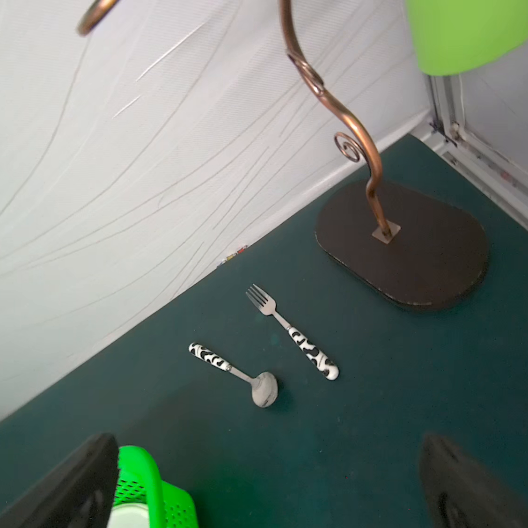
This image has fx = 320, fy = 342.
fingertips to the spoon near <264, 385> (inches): 11.4
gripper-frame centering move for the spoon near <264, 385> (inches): left 0.1; down 7.5
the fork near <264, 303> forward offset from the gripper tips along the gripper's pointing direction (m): 0.330
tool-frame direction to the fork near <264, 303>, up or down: down
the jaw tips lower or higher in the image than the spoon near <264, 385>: lower
